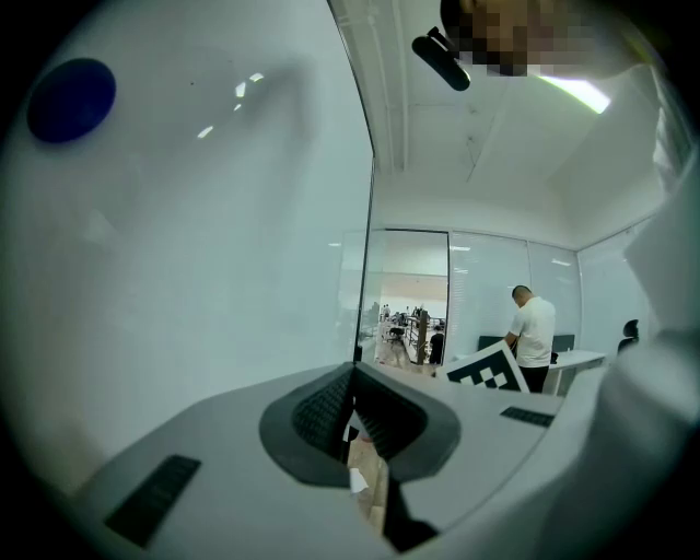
<question>I'd like the distance from the camera to pixel 401,343. Round it.</question>
<answer>220 centimetres.</answer>
<question>From where this photo was taken, how far away is pixel 321,128? Round it.</question>
<answer>13 centimetres.</answer>
<question>Please estimate how far pixel 380,194 lies from pixel 445,172. Round it.</question>
<answer>114 centimetres.</answer>
<question>Given pixel 445,172 and pixel 452,351, return the one farther from the camera.</question>
<answer>Pixel 445,172.</answer>
